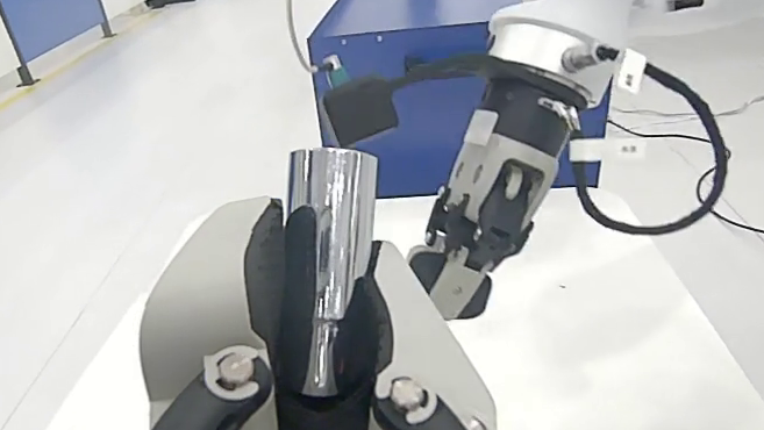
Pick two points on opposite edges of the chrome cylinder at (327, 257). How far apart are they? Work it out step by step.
Physical span: about 5.2 cm
Edges: (320, 395), (334, 149)
Apparent span = sqrt((334 - 320)^2 + (395 - 149)^2) = 246 px
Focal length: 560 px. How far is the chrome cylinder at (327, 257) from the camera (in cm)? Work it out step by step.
Depth = focal length * physical span / apparent span = 560 * 5.2 / 246 = 11.8 cm
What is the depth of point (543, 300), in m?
0.576
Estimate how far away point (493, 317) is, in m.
0.563
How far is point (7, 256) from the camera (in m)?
2.054
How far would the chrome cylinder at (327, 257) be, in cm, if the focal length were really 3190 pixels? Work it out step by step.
Depth = focal length * physical span / apparent span = 3190 * 5.2 / 246 = 67.4 cm
